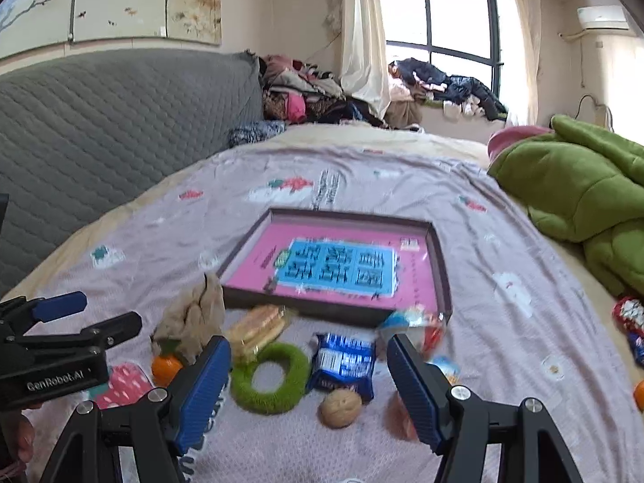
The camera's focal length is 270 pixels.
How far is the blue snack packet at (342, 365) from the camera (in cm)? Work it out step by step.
Real size ≈ 5.6 cm
Opposite edges: (312, 360), (373, 372)
Size in the image = √((373 - 312)² + (372 - 360)²) = 62 px
Distance = focal length · real size / size in the image = 270 · 5.6 / 62 = 24.4 cm
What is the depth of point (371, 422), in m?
0.204
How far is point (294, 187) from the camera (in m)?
0.638
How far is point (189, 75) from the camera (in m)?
0.920
